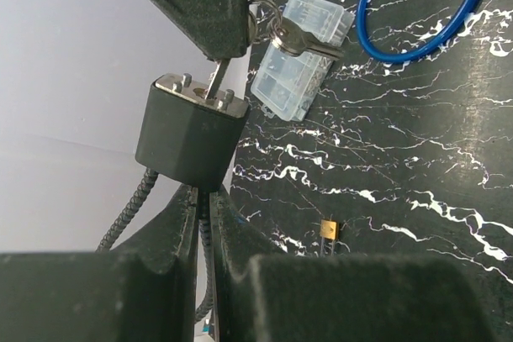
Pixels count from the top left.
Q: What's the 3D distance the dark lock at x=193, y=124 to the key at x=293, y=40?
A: 47 millimeters or so.
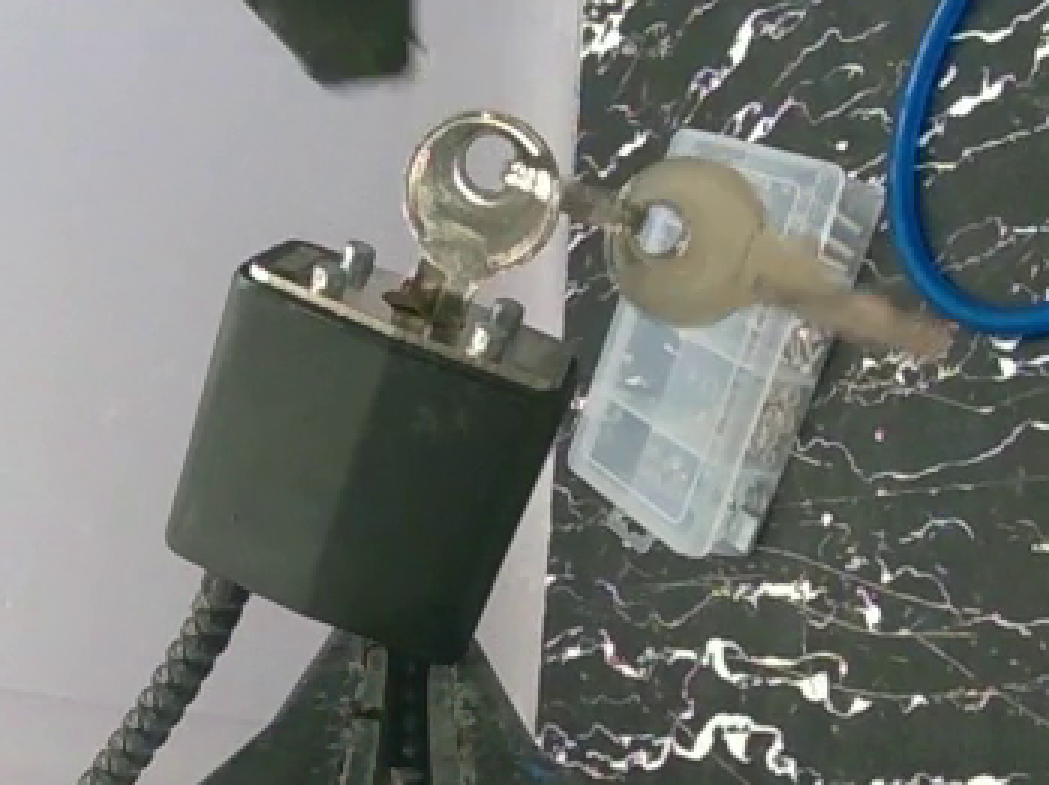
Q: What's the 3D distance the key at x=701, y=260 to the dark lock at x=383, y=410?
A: 35 millimeters or so.
